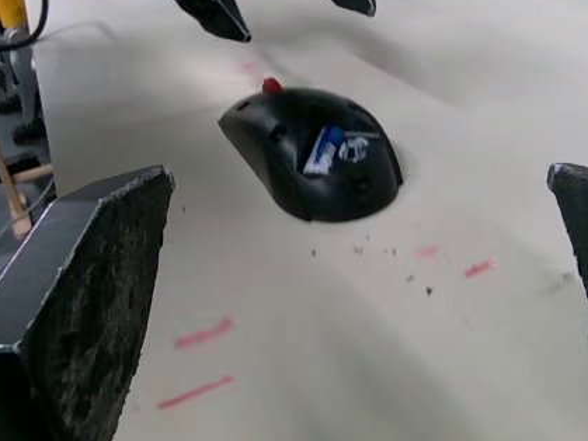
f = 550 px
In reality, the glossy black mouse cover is fifty-eight millimetres wide.
